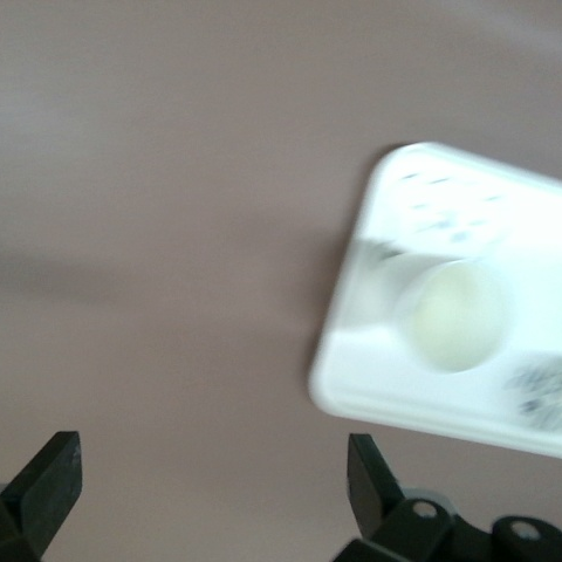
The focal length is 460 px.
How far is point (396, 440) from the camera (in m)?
0.40
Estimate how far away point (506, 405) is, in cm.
39.6
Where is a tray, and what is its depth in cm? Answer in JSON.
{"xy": [520, 340], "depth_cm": 38.3}
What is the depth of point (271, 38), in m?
0.31
